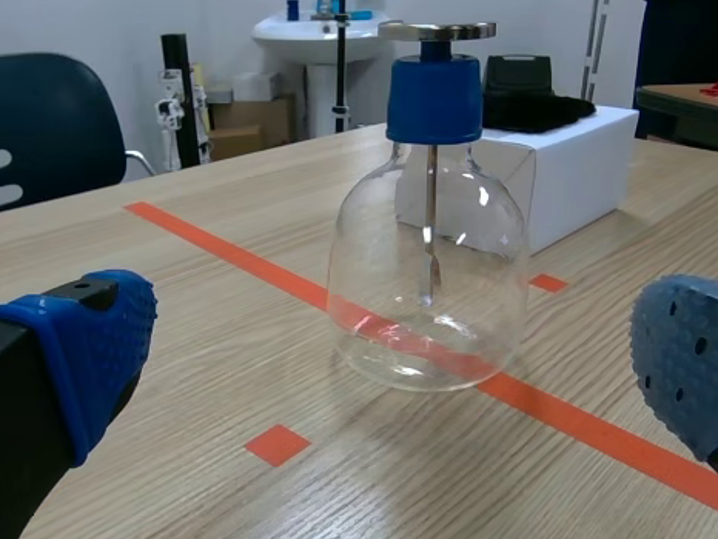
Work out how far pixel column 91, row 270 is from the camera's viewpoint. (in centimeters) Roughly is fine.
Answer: Roughly 39 cm.
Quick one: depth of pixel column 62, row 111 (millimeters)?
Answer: Roughly 926 mm.
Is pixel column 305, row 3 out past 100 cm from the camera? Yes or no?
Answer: Yes.
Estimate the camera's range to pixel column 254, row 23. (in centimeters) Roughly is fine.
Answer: Roughly 263 cm.
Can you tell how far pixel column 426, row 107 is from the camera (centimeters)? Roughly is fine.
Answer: Roughly 24 cm.
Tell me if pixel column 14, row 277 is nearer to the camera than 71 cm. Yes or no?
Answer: Yes.
